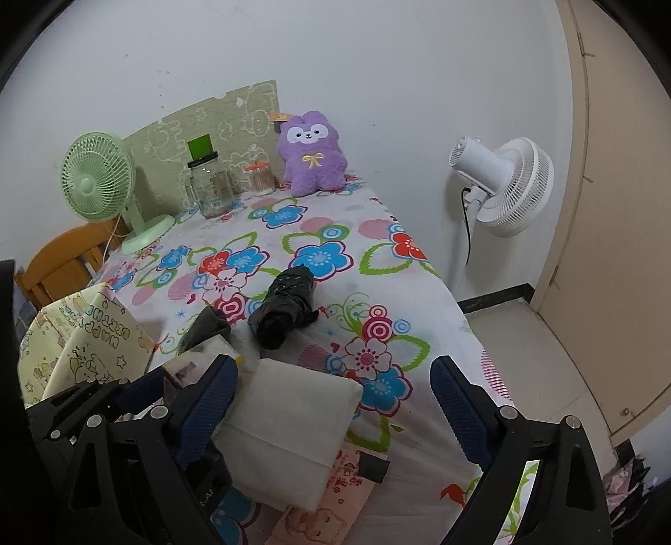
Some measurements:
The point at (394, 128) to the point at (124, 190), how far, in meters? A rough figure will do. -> 0.67
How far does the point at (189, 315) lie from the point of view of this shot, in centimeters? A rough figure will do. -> 28
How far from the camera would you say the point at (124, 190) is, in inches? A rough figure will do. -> 15
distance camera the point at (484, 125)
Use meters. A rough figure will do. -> 0.57
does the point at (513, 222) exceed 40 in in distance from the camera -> Nope
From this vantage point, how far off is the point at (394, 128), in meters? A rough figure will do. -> 0.58
